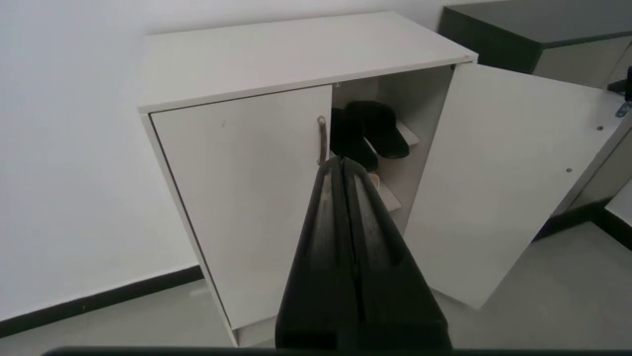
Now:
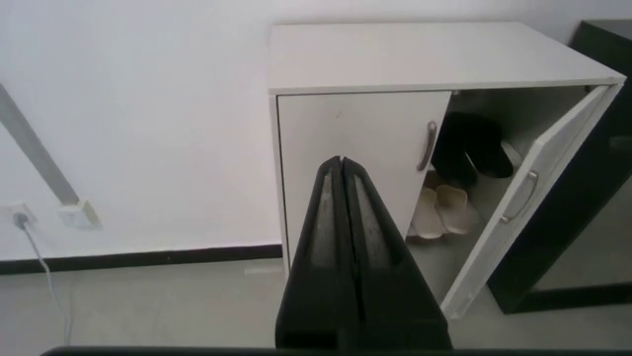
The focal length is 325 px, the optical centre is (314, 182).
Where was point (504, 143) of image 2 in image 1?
[398, 124]
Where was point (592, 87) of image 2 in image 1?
[455, 65]
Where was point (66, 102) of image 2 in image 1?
out of view
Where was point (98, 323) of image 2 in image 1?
out of view
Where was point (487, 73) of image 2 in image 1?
[362, 63]
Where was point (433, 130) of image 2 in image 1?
[323, 123]
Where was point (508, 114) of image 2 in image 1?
[398, 97]
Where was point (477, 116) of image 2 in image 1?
[371, 103]
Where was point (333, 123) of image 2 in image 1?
[219, 132]
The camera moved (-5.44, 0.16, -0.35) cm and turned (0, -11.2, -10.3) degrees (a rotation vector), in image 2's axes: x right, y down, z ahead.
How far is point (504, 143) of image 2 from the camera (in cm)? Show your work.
Same point in image 1: (398, 124)
Lens distortion: small
Without the rotation = (398, 124) rotated by (0, 11.2, 10.3) degrees = (480, 143)
Parallax in x = 480 - 504 = -24 px
Pixels from centre = 480 - 314 = 166 px
Depth = (focal length × move right - pixels from centre × move ahead) / parallax = (325 × (-5.44) - 166 × (-0.35)) / (-24) = (-1768 - (-58.1)) / (-24) = -1709.9 / (-24) = 71.2 cm
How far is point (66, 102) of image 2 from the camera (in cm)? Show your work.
Same point in image 1: out of view, so can't triangulate
Estimated depth ≈ 70.8 cm
